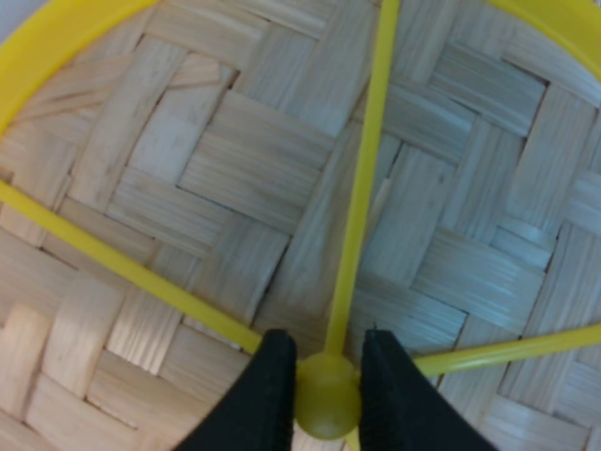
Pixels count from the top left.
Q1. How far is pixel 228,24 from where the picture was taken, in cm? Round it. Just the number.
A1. 14

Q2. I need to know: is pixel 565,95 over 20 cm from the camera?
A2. No.

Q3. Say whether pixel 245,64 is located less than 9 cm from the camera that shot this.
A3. No.

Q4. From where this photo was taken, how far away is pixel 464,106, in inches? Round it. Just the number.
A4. 5

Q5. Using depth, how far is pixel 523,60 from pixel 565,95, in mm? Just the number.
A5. 14

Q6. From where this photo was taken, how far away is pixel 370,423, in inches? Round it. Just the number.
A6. 4

